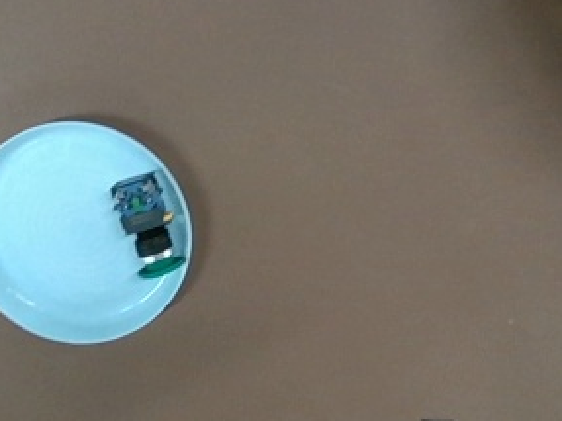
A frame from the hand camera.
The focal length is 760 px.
Estimate the distance between the camera and point (408, 204).
a: 1877 millimeters
b: 353 millimeters
c: 1076 millimeters
d: 616 millimeters
d: 616 millimeters
how far away is point (369, 259) from point (404, 306)
a: 28 millimeters
b: 16 millimeters
c: 51 millimeters
c: 51 millimeters
Is point (96, 402) less than 1300 millimeters out from the lens?
a: Yes
b: No
a: Yes
I want to know how far point (49, 282) is from the camera.
a: 629 millimeters
b: 392 millimeters
a: 629 millimeters
What's the camera depth reading for point (369, 259)?
a: 991 millimeters
b: 629 millimeters
c: 253 millimeters
d: 399 millimeters
b: 629 millimeters
Point (404, 306) is how far from the camera?
a: 641 millimeters
b: 340 millimeters
a: 641 millimeters
Please tell me the depth of point (517, 359) as seen from the camera.
a: 453 millimeters
b: 656 millimeters
b: 656 millimeters
